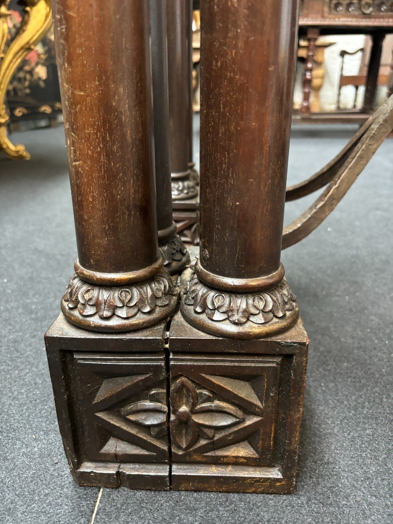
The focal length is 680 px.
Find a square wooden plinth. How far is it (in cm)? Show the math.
Location: (196, 417)
Edge pixels: (55, 396), (301, 419)
Size in the image = √((301 - 55)² + (419 - 396)²) = 247 px
True size ≈ 21.0 cm
Depth = focal length × true size / size in the image = 680 × 21.0 / 247 = 57.8 cm
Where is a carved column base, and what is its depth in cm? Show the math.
Location: (120, 304)
Edge pixels: (61, 308), (177, 298)
Size in the image = √((177 - 61)² + (308 - 298)²) = 116 px
True size ≈ 9.7 cm
Depth = focal length × true size / size in the image = 680 × 9.7 / 116 = 56.9 cm
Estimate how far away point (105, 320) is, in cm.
56.0
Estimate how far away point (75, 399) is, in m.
0.585
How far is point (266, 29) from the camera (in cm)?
49.2
